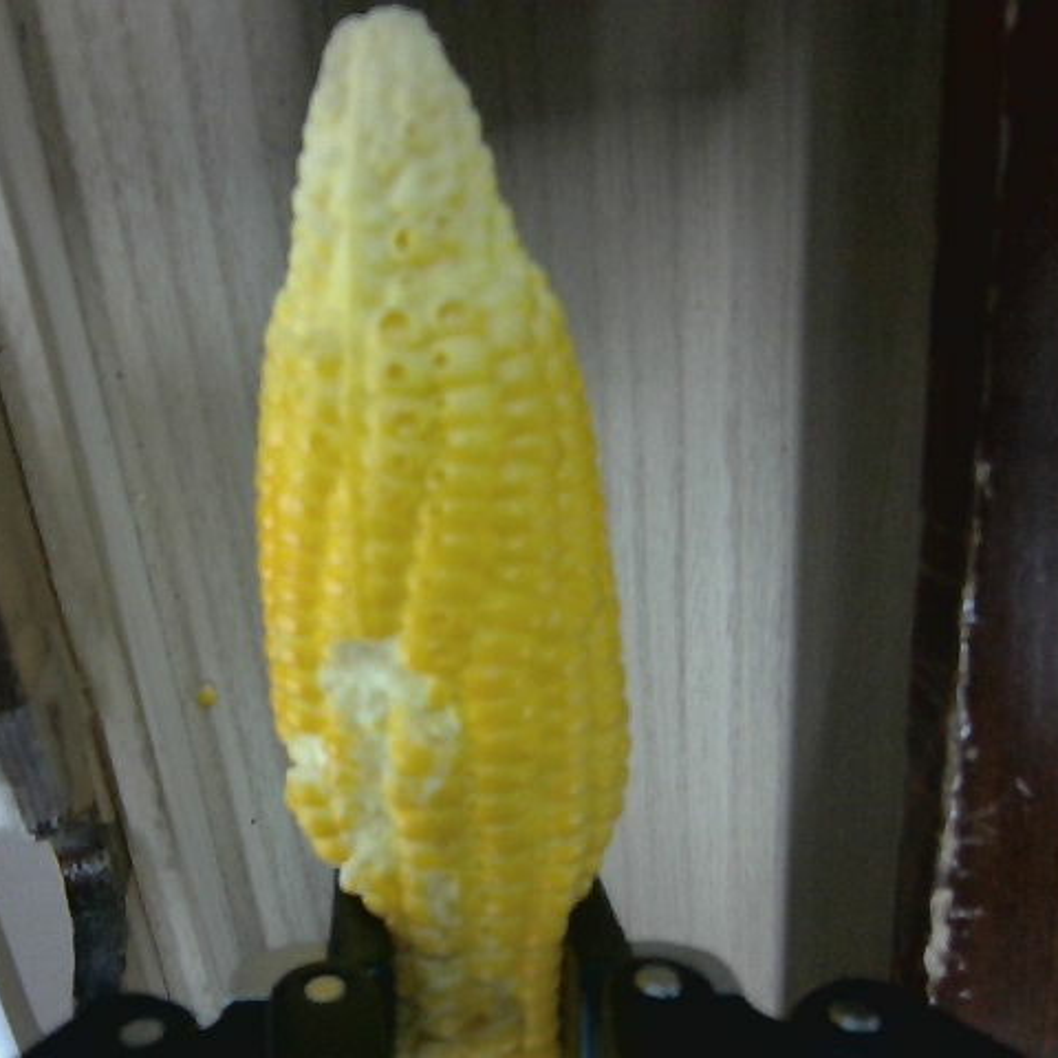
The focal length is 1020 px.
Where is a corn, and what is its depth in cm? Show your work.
Position in the image: (441, 607)
Edges: (261, 549), (604, 520)
Apparent span = sqrt((604 - 261)**2 + (549 - 520)**2) = 344 px
Real span ~ 4.1 cm
Distance = focal length * real span / apparent span = 1020 * 4.1 / 344 = 12.2 cm
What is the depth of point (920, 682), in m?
0.189
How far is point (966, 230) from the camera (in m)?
0.168
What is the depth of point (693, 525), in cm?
25.6
